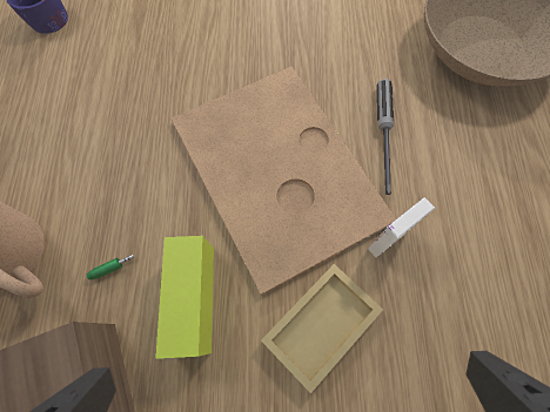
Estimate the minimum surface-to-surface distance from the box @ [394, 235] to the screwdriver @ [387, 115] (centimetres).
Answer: 2.9
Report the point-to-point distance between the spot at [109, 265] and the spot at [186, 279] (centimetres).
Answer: 8.7
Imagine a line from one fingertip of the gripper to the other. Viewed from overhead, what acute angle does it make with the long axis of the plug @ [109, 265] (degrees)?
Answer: 25
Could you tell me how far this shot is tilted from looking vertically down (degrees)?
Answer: 22
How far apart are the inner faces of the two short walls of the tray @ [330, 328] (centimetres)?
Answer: 7.7
